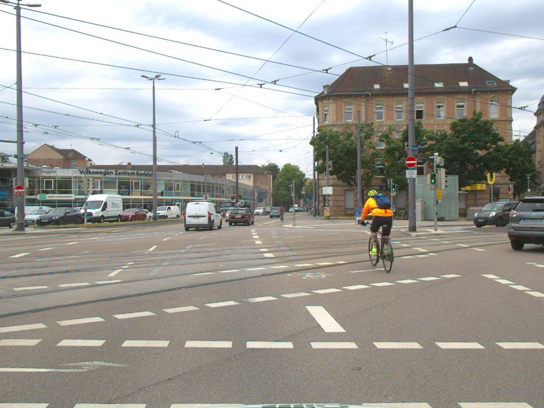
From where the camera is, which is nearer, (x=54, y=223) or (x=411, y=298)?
(x=411, y=298)

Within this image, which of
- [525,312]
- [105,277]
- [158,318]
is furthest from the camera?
[105,277]

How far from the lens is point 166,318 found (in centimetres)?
707

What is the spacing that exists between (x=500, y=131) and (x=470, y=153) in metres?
11.5

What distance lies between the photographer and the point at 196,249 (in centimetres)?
1829

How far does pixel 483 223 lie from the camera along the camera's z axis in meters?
37.9

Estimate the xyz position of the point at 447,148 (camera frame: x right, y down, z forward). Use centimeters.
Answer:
(2013, -611, 6277)

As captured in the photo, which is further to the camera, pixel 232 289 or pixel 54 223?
pixel 54 223

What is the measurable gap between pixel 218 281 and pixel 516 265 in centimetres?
748

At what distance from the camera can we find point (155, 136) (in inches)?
2238

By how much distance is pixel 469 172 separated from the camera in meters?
64.8

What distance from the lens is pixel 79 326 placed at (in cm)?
655

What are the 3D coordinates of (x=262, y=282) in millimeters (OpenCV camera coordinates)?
(-178, 1383, 10215)

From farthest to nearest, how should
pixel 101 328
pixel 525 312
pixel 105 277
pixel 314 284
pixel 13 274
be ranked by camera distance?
pixel 13 274, pixel 105 277, pixel 314 284, pixel 525 312, pixel 101 328

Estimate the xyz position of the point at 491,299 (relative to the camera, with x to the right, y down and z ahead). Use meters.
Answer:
(3.50, 1.45, 8.74)

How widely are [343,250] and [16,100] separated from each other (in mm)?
26006

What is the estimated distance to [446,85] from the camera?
71.6 meters

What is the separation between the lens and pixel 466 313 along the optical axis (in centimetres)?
765

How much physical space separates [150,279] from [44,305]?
2850 mm

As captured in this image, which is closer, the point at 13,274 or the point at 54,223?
the point at 13,274

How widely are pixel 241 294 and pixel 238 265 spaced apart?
4284 mm

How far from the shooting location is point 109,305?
7754 mm

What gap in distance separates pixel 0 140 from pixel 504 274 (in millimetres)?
31747
